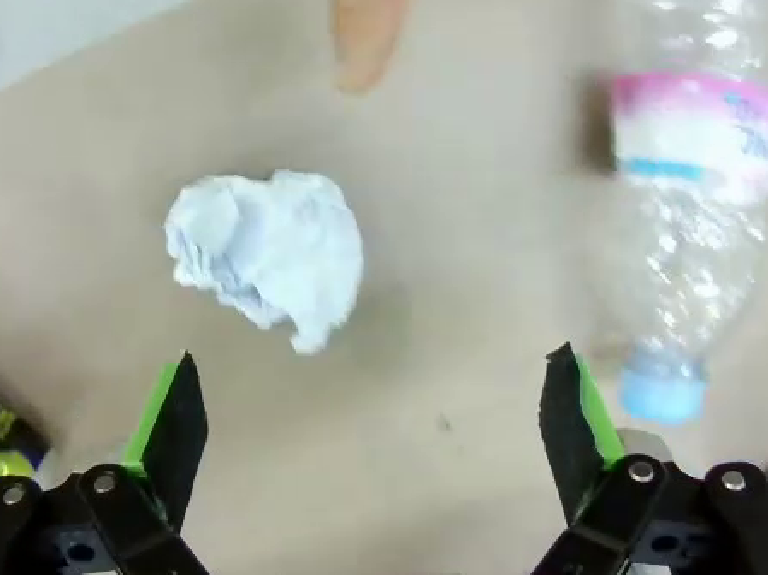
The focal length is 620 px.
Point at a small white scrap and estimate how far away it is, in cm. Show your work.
Position in the image: (274, 245)
Edges: (183, 190), (356, 290)
Apparent size = √((356 - 183)² + (290 - 190)²) = 200 px
Physical size ≈ 5.9 cm
Depth = focal length × physical size / apparent size = 620 × 5.9 / 200 = 18.3 cm
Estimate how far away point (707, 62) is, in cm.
16.3
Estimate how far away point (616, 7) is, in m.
0.203
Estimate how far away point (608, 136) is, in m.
0.209
